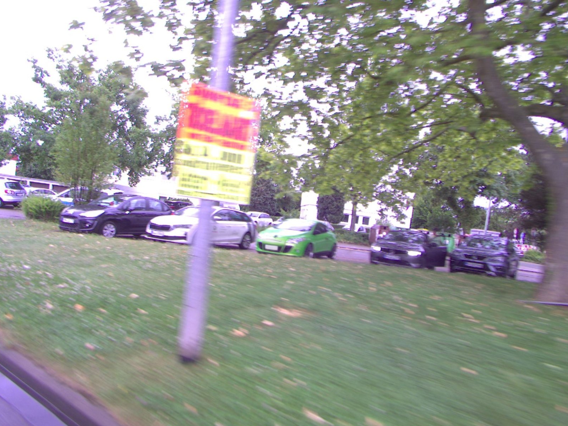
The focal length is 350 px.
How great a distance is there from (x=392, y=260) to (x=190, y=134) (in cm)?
968

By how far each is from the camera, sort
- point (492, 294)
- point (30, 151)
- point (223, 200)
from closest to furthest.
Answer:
point (223, 200) → point (492, 294) → point (30, 151)

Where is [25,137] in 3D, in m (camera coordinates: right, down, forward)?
(-16.88, -4.72, 23.52)

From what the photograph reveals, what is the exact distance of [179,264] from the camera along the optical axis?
6.44m

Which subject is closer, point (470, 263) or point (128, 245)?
point (128, 245)

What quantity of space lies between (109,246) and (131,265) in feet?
7.69

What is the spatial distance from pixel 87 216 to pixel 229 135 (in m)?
9.66

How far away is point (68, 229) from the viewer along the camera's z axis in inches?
426

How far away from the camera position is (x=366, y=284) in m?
5.67

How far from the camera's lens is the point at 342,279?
5989 mm

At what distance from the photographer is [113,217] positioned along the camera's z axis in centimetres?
1126

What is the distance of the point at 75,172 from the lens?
13.3 metres

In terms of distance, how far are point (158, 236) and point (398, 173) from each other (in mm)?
9263

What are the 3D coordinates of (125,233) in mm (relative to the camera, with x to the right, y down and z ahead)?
(-5217, 646, 11680)

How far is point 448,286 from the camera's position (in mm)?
6558

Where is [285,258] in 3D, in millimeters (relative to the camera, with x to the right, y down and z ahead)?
(50, 1162, 9182)

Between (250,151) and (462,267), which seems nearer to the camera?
(250,151)

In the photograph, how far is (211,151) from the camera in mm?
2814

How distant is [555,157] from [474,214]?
24565mm

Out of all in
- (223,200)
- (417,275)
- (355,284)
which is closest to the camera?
(223,200)

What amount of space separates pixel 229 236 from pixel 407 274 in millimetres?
6441

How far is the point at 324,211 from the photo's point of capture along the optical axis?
4410 centimetres

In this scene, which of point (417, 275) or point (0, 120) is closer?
point (417, 275)
